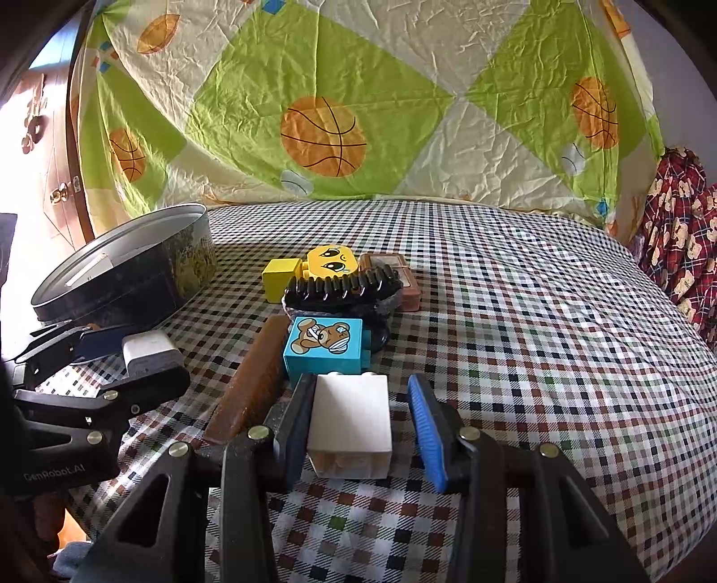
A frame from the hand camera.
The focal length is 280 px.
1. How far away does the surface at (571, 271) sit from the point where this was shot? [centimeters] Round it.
27
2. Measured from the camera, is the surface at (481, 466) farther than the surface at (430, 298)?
no
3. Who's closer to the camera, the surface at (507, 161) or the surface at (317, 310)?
surface at (317, 310)
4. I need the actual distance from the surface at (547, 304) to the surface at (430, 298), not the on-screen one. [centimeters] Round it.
11
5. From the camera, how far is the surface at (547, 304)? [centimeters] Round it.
21
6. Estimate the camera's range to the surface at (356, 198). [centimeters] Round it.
50
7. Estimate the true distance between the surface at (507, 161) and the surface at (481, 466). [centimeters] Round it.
51
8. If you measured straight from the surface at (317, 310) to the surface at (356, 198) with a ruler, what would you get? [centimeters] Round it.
40
